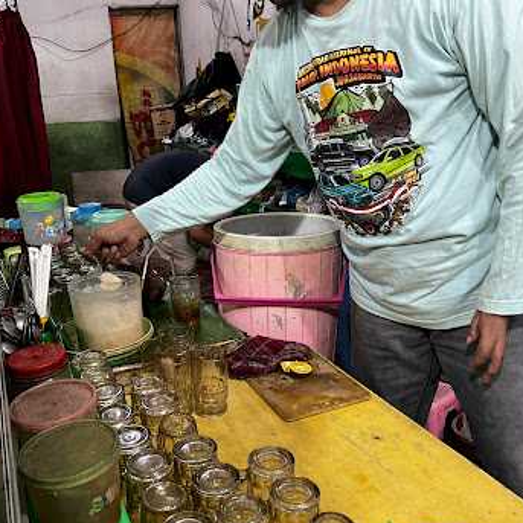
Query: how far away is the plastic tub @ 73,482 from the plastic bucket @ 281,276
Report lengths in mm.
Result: 933 millimetres
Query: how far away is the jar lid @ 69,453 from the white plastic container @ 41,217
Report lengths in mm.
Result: 1282 millimetres
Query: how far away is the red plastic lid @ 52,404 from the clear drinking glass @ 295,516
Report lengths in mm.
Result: 373 millimetres
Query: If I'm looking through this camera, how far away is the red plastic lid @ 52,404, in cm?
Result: 112.8 centimetres
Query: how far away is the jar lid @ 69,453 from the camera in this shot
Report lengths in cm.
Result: 99.5 centimetres
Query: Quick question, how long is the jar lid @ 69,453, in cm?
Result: 12.2 centimetres
